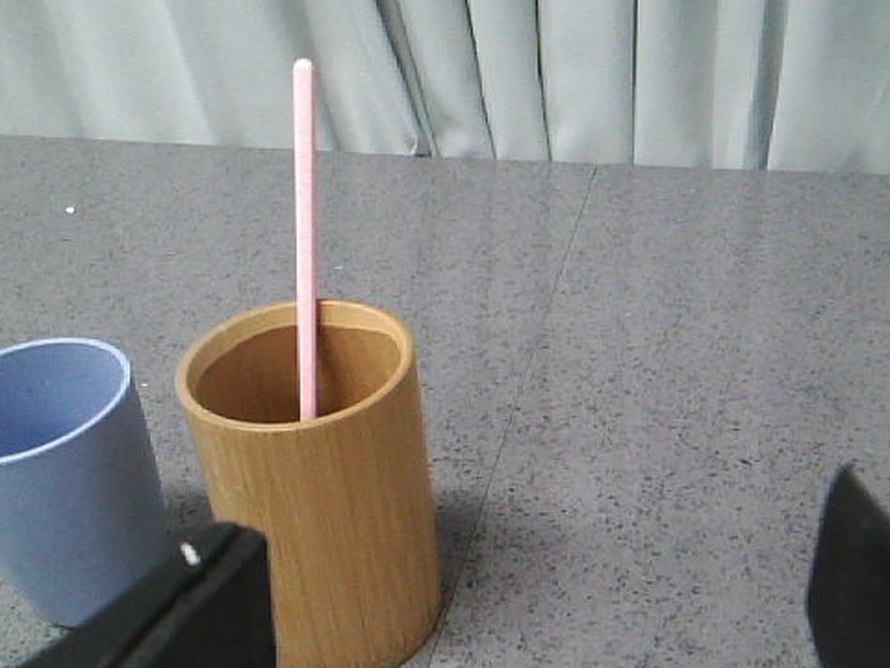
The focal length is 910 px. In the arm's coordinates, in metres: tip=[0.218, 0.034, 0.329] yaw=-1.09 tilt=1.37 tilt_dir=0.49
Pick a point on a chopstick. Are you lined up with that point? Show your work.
Chopstick: pixel (305, 242)
Where the gripper would land, going straight down: below the picture
Offset right in the picture ≈ -0.086 m
Offset up in the picture ≈ 0.222 m
Picture right, in the arm's axes = (cos(yaw), sin(yaw)) = (cos(-1.09), sin(-1.09)) = (0.462, -0.887)
Picture up, in the arm's axes = (-sin(yaw), cos(yaw)) = (0.887, 0.462)
Move = offset right × picture right + offset up × picture up = -0.086 × (0.462, -0.887) + 0.222 × (0.887, 0.462) = (0.157, 0.179) m
New position = tip + move = (0.218, 0.034) + (0.157, 0.179) = (0.375, 0.213) m
Distance to move = √(0.157² + 0.179²) = 0.238 m
Lined up (within 0.02 m)? 0.238 ≥ 0.02, so no
